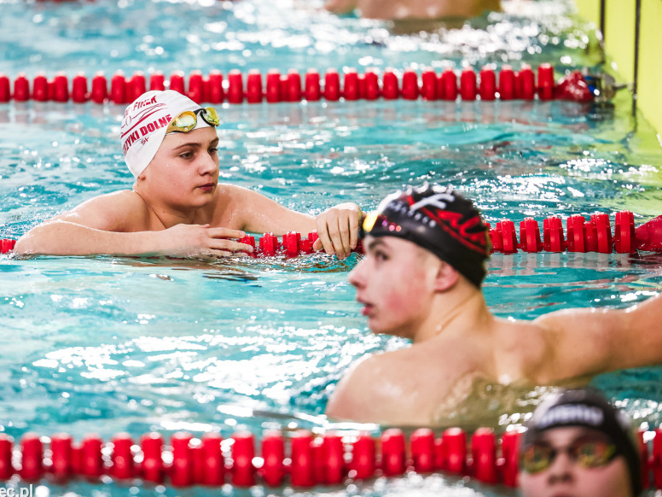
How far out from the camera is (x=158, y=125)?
8854 millimetres

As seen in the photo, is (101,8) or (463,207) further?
(101,8)

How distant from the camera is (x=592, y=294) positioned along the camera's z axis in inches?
319

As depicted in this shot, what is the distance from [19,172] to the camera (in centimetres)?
1191

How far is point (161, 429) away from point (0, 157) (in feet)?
20.8

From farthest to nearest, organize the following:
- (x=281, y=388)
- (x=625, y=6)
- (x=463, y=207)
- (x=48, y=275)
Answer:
1. (x=625, y=6)
2. (x=48, y=275)
3. (x=281, y=388)
4. (x=463, y=207)

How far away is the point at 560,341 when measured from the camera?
232 inches

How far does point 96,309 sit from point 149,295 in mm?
259

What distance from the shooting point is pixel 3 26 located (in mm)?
18808

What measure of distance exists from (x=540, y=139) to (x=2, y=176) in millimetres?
3067

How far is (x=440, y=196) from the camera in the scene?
5715 mm

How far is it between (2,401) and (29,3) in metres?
14.2

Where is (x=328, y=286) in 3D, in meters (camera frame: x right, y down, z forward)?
(-0.01, 0.14, 8.43)

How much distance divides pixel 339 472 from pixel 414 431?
0.23 metres

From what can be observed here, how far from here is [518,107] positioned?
13975mm

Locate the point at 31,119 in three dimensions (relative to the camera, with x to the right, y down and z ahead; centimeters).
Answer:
(-190, -82, 1400)

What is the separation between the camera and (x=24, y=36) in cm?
1820

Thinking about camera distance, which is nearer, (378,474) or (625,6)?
(378,474)

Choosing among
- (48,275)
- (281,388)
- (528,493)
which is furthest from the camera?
(48,275)

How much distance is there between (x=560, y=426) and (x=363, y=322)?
357 cm

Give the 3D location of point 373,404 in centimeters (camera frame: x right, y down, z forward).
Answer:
(11, 40, 565)

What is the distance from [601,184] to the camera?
11.0 m

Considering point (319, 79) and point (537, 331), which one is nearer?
point (537, 331)
